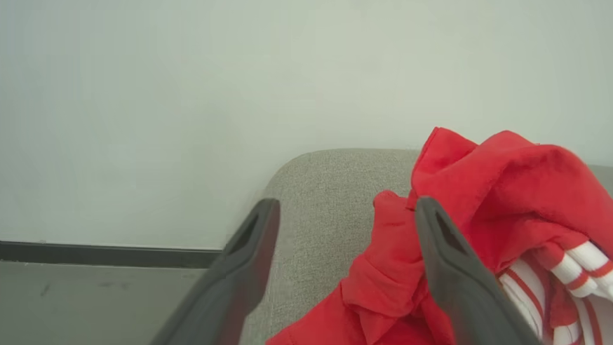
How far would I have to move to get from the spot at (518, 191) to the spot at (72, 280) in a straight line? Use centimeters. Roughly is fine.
72 centimeters.
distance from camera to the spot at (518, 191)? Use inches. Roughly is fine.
6 inches.
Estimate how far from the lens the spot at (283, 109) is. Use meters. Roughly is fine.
0.48 meters.
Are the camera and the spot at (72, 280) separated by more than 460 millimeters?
Yes.
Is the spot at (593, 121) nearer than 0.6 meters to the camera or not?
Yes.
